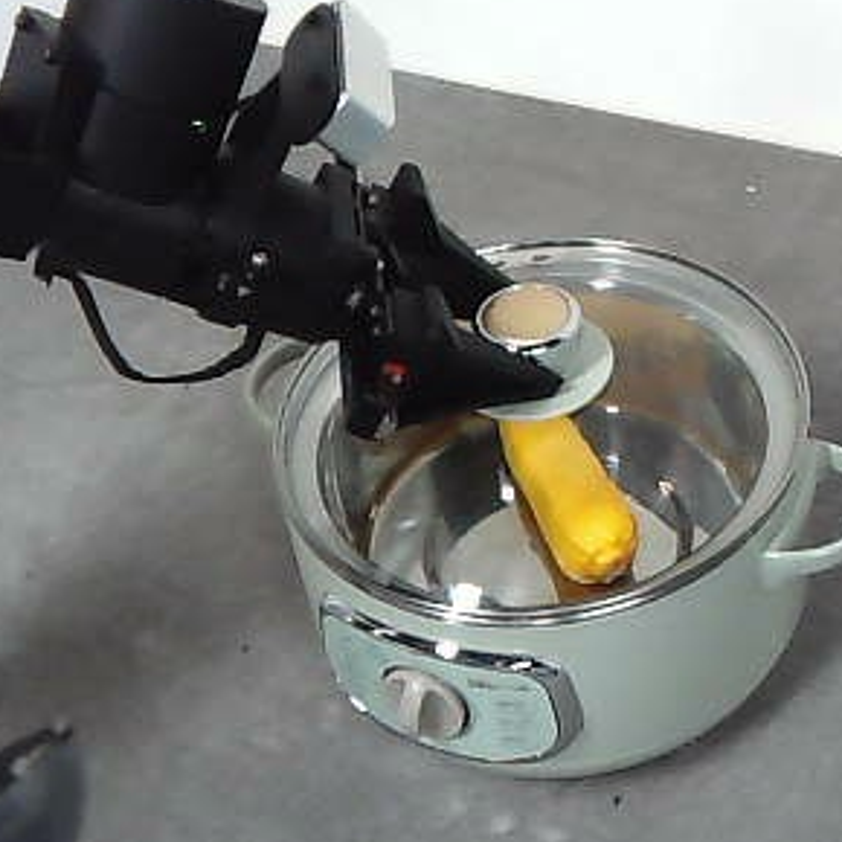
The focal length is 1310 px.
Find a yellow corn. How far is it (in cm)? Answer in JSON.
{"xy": [579, 506], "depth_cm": 58.9}
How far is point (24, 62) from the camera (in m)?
0.414
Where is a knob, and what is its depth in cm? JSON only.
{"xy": [425, 704], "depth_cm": 53.8}
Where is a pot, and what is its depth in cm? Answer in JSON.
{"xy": [521, 672], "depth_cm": 51.7}
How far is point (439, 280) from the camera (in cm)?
53.3
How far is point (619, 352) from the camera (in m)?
0.647
